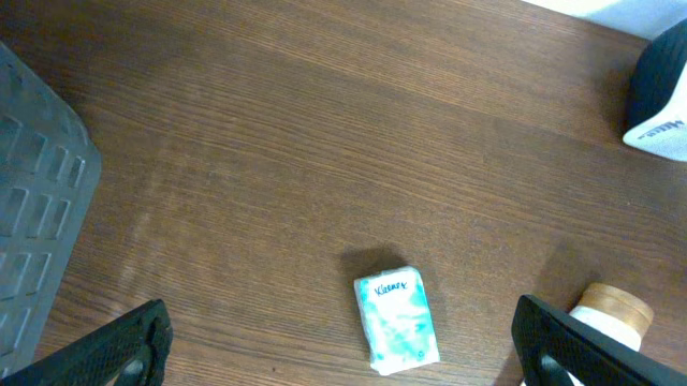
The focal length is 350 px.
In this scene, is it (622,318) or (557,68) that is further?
(557,68)

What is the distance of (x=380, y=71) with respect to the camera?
35.0cm

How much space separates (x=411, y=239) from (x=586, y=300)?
0.168 metres

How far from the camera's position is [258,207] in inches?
12.12

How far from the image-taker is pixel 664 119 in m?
0.318

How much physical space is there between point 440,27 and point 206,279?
340mm

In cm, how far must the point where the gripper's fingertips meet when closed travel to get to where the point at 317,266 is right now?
21.2

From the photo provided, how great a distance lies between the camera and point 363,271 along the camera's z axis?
0.308m

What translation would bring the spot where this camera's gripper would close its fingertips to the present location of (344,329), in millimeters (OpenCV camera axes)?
(0, 82, 200)

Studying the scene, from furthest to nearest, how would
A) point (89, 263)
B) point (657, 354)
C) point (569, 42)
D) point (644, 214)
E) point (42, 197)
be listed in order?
point (569, 42) > point (644, 214) > point (657, 354) > point (89, 263) > point (42, 197)

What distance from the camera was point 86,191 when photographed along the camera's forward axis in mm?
274

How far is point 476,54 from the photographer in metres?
0.368

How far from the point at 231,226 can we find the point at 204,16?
210 millimetres

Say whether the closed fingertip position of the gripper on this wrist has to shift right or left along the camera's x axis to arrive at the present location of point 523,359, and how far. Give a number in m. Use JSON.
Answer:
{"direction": "right", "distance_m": 0.046}

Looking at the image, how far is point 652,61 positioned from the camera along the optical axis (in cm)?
34.8

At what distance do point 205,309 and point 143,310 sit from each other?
0.220m

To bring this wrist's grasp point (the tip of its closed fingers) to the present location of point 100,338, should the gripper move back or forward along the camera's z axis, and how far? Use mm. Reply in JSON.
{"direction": "back", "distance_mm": 23}

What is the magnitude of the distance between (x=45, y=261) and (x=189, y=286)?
0.097 metres

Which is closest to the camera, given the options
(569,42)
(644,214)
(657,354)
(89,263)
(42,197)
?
(42,197)

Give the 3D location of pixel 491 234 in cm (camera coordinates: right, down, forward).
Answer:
(13.8, 3.8, 33.0)

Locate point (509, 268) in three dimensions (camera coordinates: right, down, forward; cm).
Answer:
(15.3, 7.0, 32.5)

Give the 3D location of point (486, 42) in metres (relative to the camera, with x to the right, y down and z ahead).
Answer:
(0.152, -0.164, 0.373)

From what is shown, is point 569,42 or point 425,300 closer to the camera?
point 425,300

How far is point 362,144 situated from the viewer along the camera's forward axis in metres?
0.332

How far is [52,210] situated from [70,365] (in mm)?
220

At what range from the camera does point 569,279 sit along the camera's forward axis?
330mm

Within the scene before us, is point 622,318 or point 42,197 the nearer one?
point 42,197
